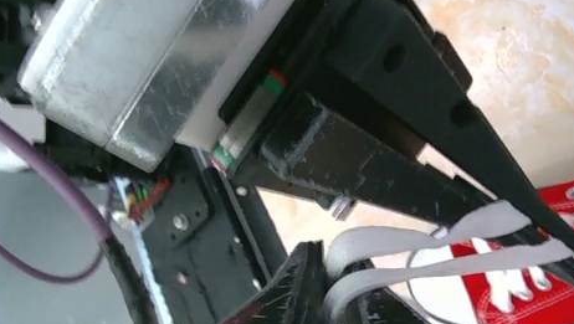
Relative to the camera, pixel [127, 36] sits at a depth of 0.088 metres.
The estimated depth of pixel [506, 140] from the camera is 0.346 metres.
Out of pixel [455, 45] and pixel [14, 179], the one further from the camera is pixel [14, 179].
In terms of distance to the camera, between pixel [77, 158] and pixel [256, 140] the larger belongs to pixel [77, 158].
